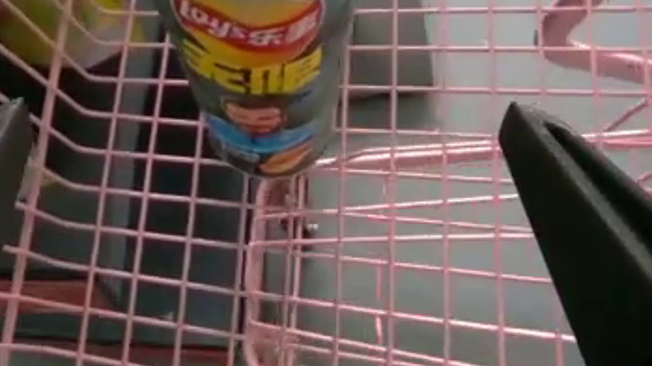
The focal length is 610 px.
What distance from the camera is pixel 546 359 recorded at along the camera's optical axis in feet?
2.740

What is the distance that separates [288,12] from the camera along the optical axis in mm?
161

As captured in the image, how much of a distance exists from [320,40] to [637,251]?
117 millimetres

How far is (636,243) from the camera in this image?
0.312 feet

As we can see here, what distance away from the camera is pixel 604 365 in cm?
10.1

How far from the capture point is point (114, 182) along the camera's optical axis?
43.3 centimetres

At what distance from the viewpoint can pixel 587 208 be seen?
0.103m

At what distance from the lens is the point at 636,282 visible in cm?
9.2

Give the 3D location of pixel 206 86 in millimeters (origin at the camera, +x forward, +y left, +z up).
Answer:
(215, 43, 34)

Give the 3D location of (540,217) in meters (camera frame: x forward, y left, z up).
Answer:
(0.118, -0.037, -0.006)

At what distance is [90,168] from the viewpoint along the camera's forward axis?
429 mm

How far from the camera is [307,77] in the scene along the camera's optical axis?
208 mm

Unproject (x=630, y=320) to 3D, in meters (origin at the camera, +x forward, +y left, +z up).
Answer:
(0.093, -0.040, -0.018)
